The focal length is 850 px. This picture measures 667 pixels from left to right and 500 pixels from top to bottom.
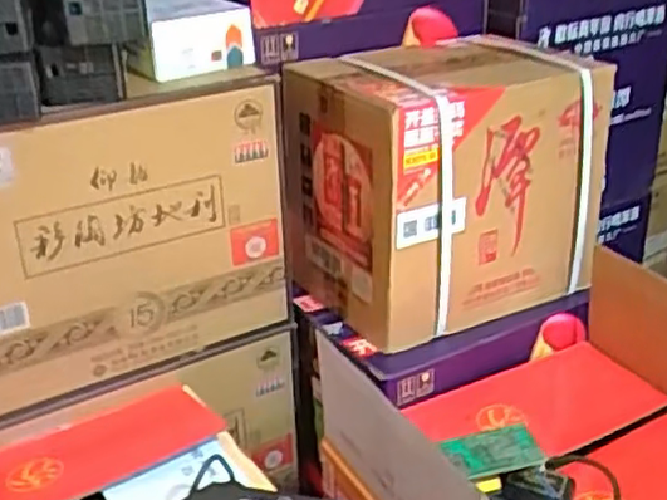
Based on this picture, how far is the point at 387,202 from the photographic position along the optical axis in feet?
2.914

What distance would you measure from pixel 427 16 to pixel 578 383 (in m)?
0.479

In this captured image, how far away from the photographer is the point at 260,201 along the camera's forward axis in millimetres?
956

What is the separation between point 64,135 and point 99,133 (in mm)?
37

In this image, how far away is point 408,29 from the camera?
1071 millimetres

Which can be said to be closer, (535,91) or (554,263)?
(535,91)

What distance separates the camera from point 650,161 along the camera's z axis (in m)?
1.342

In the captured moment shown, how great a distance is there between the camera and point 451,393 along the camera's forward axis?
0.960m

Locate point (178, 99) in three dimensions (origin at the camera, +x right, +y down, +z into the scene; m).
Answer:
(-0.156, -0.152, 0.860)

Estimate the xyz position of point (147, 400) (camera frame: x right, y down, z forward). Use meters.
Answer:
(-0.211, 0.170, 0.965)

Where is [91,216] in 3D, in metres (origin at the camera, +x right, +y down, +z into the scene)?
(-0.246, -0.034, 0.862)

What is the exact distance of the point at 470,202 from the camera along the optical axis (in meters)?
0.921

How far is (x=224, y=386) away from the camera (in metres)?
1.036

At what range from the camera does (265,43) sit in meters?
0.998

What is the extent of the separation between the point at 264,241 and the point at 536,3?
0.480 m

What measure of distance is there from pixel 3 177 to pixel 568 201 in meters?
0.621

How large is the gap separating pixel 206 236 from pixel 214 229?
0.012m

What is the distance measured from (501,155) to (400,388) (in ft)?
0.914

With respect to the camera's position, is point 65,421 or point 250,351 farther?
point 250,351

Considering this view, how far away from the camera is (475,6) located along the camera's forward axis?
1116 millimetres
